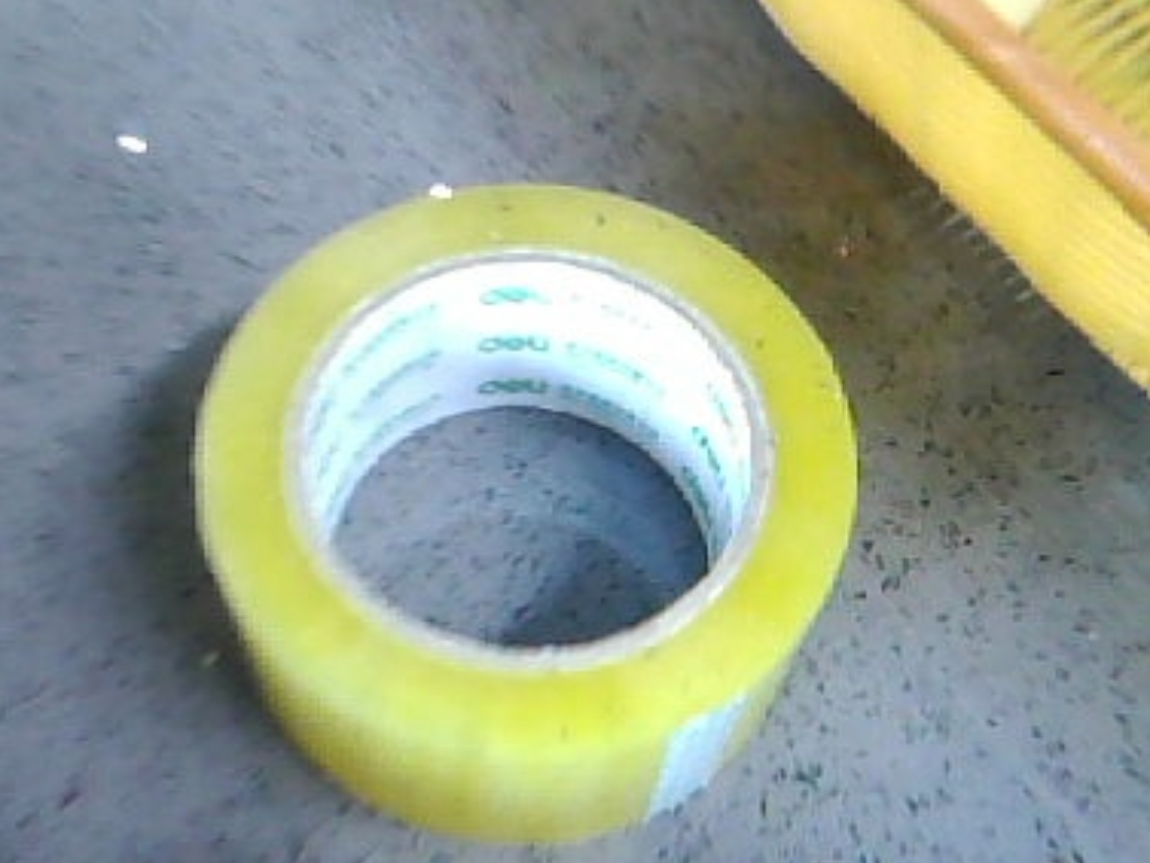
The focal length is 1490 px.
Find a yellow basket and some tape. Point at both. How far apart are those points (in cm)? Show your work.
Yellow basket: at (1060, 126), depth: about 27.2 cm
Tape: at (593, 306), depth: about 28.2 cm
Difference across the image: about 8.9 cm
Depth difference = 28.2 - 27.2 = 1.0 cm
Total distance = sqrt(difference across the image^2 + depth difference^2) = sqrt(8.9^2 + 1.0^2) = 9.0 cm
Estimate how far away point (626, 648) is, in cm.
24.1
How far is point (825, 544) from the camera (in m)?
0.249
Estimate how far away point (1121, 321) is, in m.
0.286
